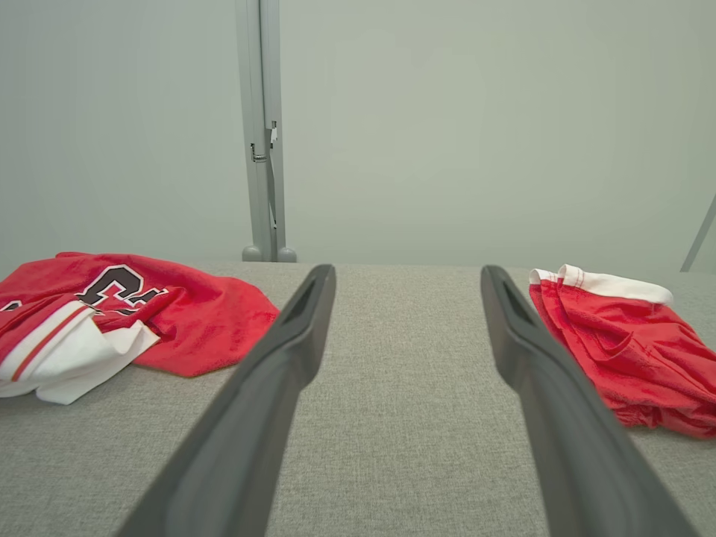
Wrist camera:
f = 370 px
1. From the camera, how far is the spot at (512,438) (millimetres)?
234 millimetres
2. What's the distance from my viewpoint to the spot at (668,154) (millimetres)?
644 millimetres
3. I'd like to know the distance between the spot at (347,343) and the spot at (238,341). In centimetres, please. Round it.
9 centimetres
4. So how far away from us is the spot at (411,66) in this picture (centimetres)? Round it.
60 centimetres
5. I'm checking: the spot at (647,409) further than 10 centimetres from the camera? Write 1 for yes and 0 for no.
1
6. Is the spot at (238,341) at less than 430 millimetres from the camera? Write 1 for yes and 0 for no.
1
